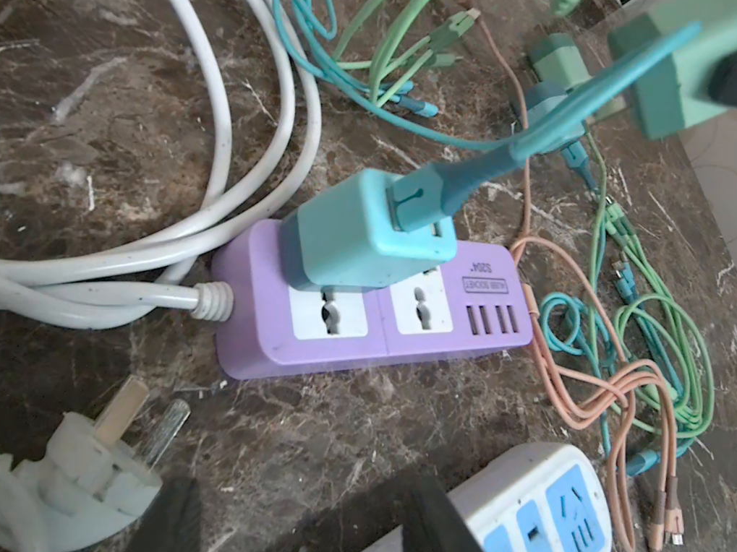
(1) Tell me if pixel x=602, y=453 is farther away than pixel x=83, y=499.
A: No
B: Yes
Solution: B: Yes
(2) How far does pixel x=243, y=397 lie from the point of view of this shot?
A: 8.8 cm
B: 18.0 cm
Solution: B: 18.0 cm
(3) What distance is there between pixel x=286, y=126 and pixel x=341, y=501?
A: 6.9 cm
B: 3.3 cm
C: 14.7 cm
D: 31.2 cm
Solution: C: 14.7 cm
(4) Tell me if pixel x=286, y=126 is beyond 29 cm from the camera.
A: Yes
B: No
Solution: B: No
(5) Is pixel x=254, y=229 at a shallower depth than pixel x=341, y=501?
A: No
B: Yes
Solution: B: Yes
(6) Work out how far pixel x=254, y=229 is from pixel x=602, y=453.
A: 27.0 cm
B: 58.9 cm
Solution: A: 27.0 cm
(7) Work out how far pixel x=137, y=235 is from the camera's viewpoint.
A: 16.6 cm
B: 8.6 cm
C: 4.4 cm
Solution: A: 16.6 cm
(8) Compute the norm of the vector from pixel x=243, y=397 to pixel x=83, y=499.
A: 1.7 cm
B: 6.8 cm
C: 3.4 cm
D: 0.9 cm
Solution: B: 6.8 cm
